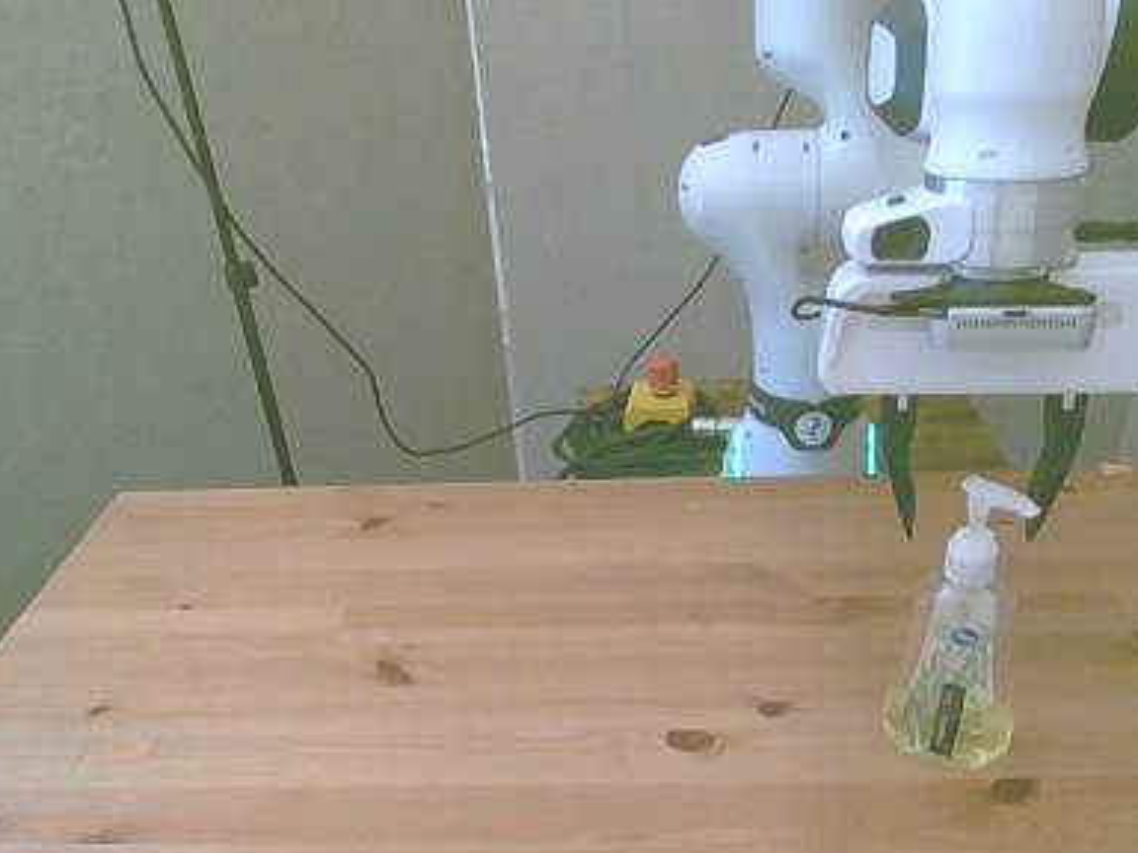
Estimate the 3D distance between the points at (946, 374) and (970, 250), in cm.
7.9
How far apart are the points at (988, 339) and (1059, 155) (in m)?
0.106
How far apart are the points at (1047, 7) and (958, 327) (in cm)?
16.9
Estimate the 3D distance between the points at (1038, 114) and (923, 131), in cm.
8.3
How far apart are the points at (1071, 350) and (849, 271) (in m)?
0.136
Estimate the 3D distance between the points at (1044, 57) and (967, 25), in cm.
4.2
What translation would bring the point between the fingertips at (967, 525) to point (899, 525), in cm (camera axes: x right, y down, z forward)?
-4.5, 0.0, -0.8
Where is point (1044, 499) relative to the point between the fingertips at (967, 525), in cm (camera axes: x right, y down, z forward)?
4.0, -1.6, -2.4
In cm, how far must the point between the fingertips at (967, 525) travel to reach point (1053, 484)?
5.8
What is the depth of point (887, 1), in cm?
67.2
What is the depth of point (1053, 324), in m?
0.667
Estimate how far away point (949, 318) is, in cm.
67.2
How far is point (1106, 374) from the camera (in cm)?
67.5
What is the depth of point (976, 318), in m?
0.670
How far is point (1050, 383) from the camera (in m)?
0.681
